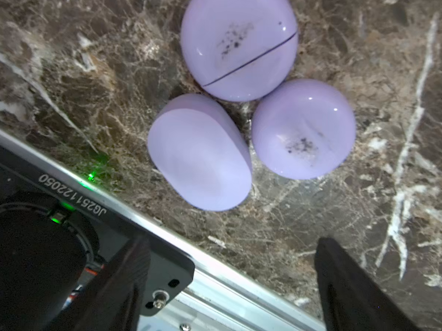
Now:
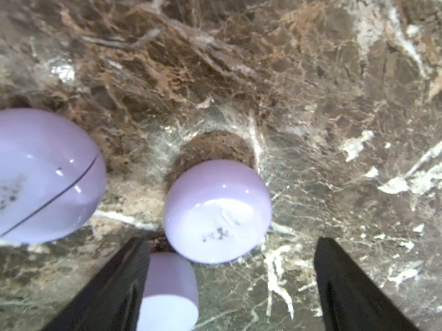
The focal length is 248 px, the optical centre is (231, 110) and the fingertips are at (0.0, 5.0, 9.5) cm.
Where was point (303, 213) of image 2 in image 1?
out of view
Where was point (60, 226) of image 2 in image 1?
[258, 84]
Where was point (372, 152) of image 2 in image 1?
out of view
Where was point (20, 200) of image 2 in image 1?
[240, 48]
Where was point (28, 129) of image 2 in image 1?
out of view
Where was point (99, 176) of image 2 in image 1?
[294, 50]
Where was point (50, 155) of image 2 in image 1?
[274, 10]
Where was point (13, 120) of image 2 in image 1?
out of view
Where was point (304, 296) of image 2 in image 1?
[422, 255]
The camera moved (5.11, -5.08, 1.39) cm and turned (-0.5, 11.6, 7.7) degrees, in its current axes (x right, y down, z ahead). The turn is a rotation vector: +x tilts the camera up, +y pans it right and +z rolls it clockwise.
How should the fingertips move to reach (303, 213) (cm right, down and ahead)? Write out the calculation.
In image 1: out of view, so can't triangulate
Depth by eye ~ 14.2 cm
Right of the camera ~ 4.1 cm
Down from the camera ~ 5.6 cm
Offset = (right, down, depth) - fingertips = (4.1, 5.6, 14.2) - (0.0, 5.0, 9.5) = (4.1, 0.6, 4.7) cm
Would closing now pinch that exact spot? no
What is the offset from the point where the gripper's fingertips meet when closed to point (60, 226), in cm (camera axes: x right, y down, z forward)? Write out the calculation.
In image 1: (258, 84)
Lens distortion: small
Without the rotation = (258, 84) rotated by (0.5, -11.6, -7.7) degrees = (204, 82)
Disparity in x = 204 - 60 = 144 px
Pixels from centre = 204 - 231 = -27 px
Depth = (focal length * move right - pixels from centre * move ahead) / disparity = (248 * 5.11 - (-27) * 1.39) / 144 = (1267.28 - (-37.53)) / 144 = 1304.81 / 144 = 9.1 cm
Right of the camera ~ -6.3 cm
Down from the camera ~ 4.0 cm
Offset = (right, down, depth) - fingertips = (-6.3, 4.0, 9.1) - (0.0, 5.0, 9.5) = (-6.3, -1.0, -0.4) cm
Would closing now pinch that exact spot? no
